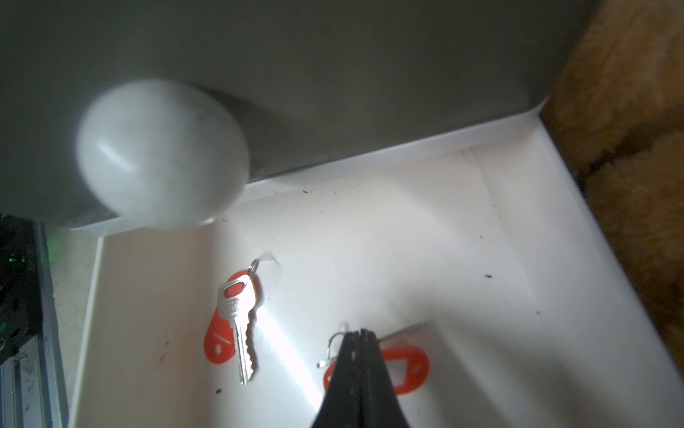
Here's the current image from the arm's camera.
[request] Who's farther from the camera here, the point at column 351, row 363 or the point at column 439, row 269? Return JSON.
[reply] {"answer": "point at column 439, row 269"}
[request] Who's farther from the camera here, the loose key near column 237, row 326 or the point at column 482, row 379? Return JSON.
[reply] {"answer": "loose key near column 237, row 326"}
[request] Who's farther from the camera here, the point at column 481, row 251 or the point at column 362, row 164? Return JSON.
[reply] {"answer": "point at column 481, row 251"}
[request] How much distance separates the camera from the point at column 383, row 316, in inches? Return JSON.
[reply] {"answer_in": 4.9}
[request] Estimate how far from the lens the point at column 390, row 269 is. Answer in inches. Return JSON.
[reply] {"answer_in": 5.2}
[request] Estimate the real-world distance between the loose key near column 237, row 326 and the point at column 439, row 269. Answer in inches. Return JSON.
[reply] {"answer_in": 4.7}
